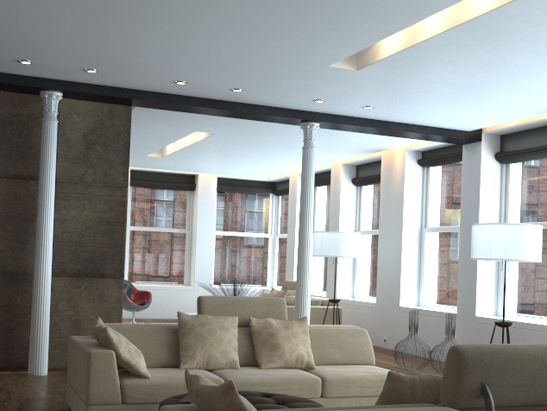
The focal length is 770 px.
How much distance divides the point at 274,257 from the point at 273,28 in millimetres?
11112

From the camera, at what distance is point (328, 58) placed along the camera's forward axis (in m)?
6.58

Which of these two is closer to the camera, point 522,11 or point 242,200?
point 522,11

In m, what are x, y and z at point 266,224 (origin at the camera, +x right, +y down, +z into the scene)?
(-0.16, 0.41, 16.76)

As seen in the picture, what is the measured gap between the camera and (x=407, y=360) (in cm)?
1023

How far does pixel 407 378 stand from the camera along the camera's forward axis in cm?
314

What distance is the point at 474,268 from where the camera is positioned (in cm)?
970

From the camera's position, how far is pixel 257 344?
20.3 ft

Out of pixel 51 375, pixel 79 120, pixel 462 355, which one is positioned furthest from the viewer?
pixel 79 120

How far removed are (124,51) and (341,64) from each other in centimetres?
190

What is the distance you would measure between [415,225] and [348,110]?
3310mm

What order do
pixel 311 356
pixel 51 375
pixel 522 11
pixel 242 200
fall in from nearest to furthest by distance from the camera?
pixel 522 11 → pixel 311 356 → pixel 51 375 → pixel 242 200

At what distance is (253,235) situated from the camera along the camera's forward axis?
653 inches

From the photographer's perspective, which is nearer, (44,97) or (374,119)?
(44,97)

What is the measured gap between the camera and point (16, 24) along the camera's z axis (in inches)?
236

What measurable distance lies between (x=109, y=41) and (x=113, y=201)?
2453mm

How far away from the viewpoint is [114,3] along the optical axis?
541 centimetres

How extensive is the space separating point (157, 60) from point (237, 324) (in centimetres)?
246

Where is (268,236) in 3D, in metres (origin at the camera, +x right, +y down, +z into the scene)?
(-0.10, 0.67, 16.71)

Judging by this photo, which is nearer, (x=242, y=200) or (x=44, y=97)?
(x=44, y=97)

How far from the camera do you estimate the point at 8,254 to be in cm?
793

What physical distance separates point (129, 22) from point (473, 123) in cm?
486

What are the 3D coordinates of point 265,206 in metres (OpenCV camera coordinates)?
(-0.18, 0.03, 16.77)
